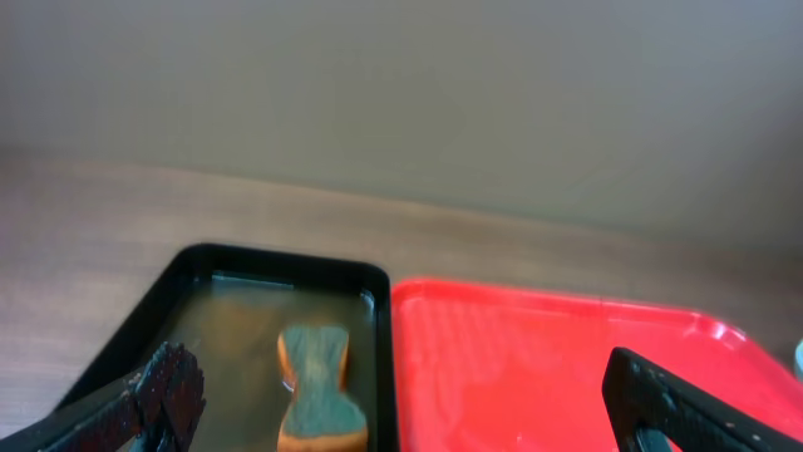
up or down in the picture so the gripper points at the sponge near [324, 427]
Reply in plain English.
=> It's down.
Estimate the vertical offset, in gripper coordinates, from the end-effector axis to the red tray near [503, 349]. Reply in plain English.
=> Shift 193 mm down.
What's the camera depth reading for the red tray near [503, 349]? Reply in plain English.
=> Its depth is about 373 mm.
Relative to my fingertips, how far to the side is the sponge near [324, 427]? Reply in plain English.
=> 46 mm to the left or so.
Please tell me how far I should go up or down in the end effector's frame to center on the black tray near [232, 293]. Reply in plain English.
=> It's 143 mm down in the gripper's frame.
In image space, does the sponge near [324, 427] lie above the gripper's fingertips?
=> No.
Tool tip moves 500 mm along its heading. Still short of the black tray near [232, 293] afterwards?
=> no
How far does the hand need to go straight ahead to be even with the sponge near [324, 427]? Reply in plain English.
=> 94 mm in the pointing direction.
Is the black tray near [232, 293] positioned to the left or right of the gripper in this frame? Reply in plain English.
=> Easy: left.
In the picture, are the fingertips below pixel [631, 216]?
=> Yes.
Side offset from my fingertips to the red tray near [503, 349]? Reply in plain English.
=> Probably 93 mm to the right.
